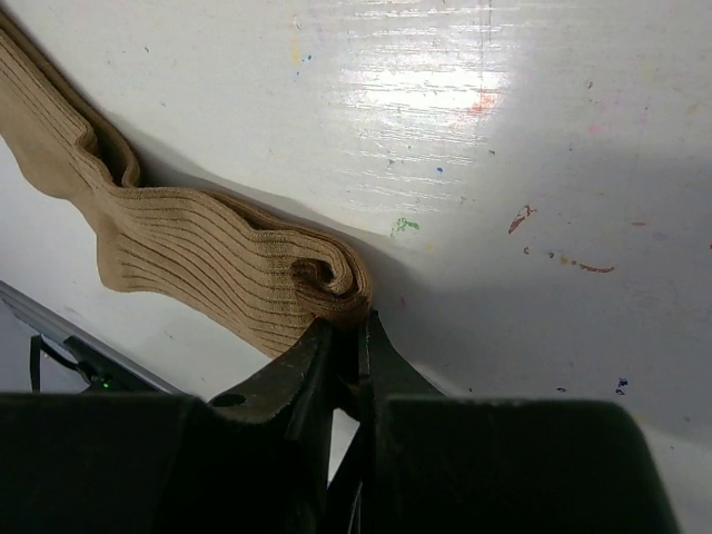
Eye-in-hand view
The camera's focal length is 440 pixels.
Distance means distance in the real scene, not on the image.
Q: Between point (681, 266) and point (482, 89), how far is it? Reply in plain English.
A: My estimate is 0.05 m.
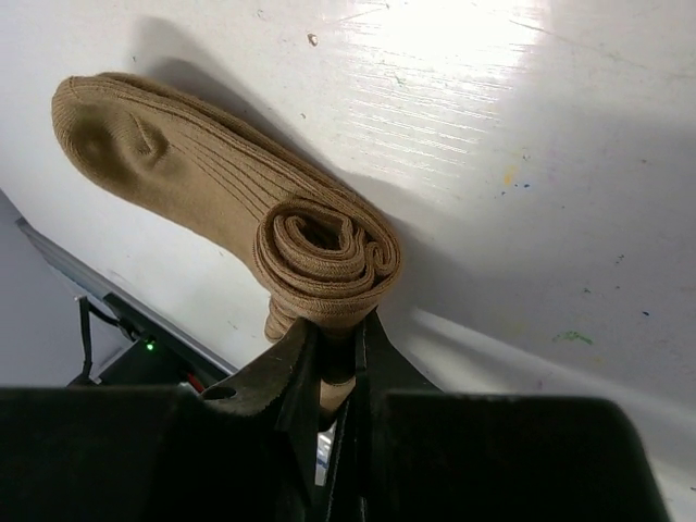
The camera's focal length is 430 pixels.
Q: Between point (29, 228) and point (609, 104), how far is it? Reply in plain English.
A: My estimate is 0.65 m.
